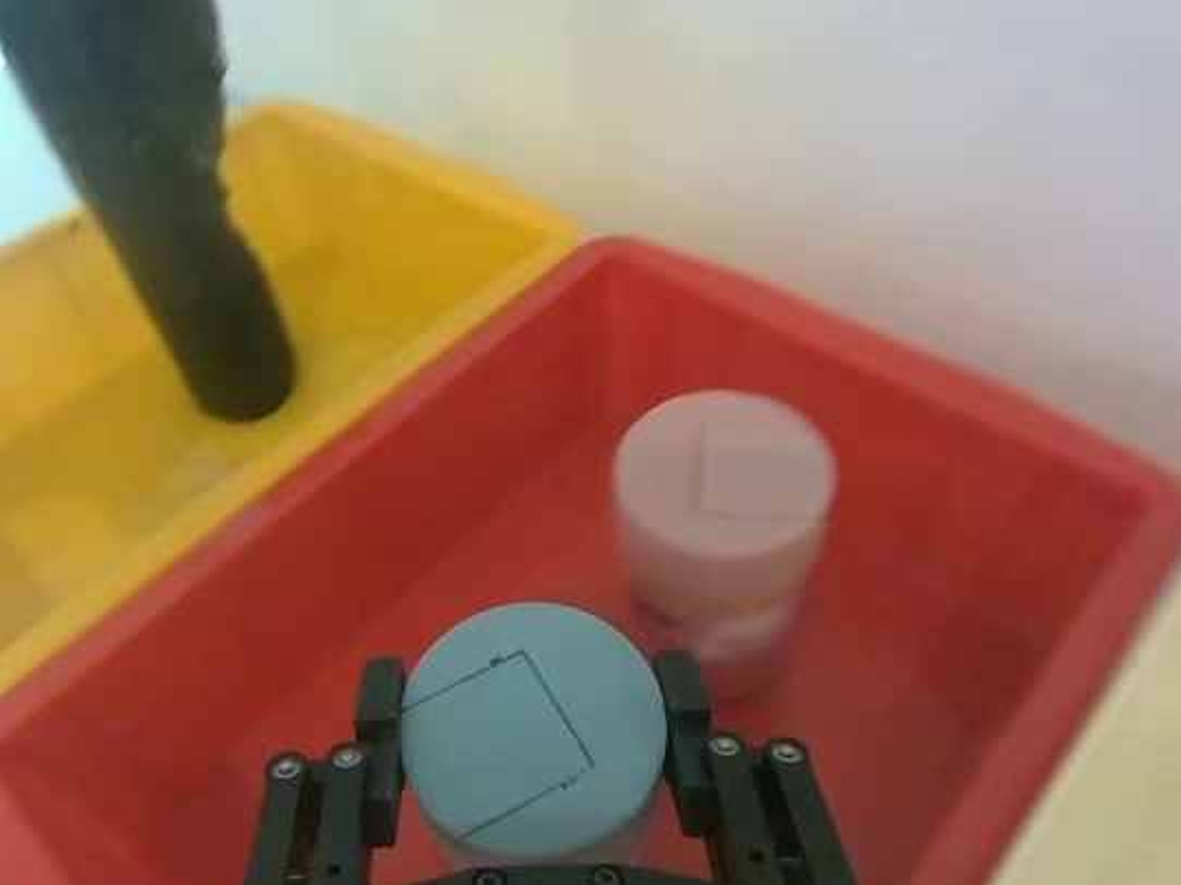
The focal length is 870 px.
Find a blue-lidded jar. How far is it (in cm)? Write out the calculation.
Location: (527, 725)
Edge pixels: (402, 731), (666, 731)
Size in the image = 666 - 402 = 264 px
True size ~ 4.6 cm
Depth = focal length * true size / size in the image = 870 * 4.6 / 264 = 15.2 cm
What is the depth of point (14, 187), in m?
0.500
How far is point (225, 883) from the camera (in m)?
0.239
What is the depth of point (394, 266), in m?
0.405
